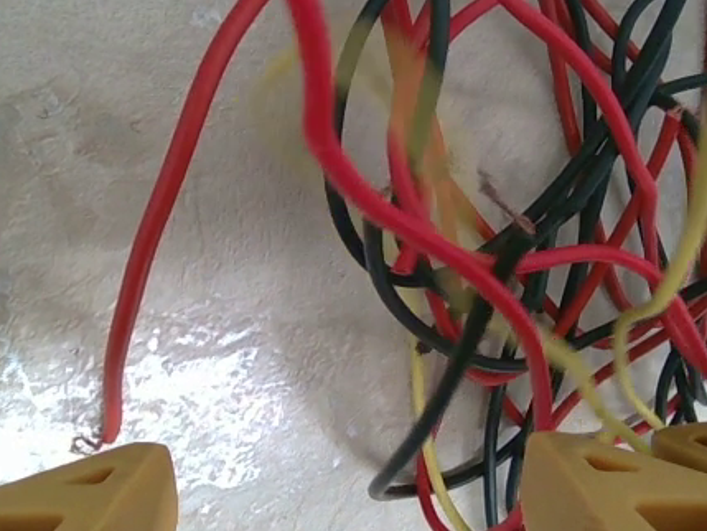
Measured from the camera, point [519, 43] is 6 inches away.
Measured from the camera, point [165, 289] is 5 inches away.
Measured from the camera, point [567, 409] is 7 inches away.
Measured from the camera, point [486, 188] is 6 inches away.
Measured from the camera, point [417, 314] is 6 inches away.
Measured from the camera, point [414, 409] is 6 inches away.
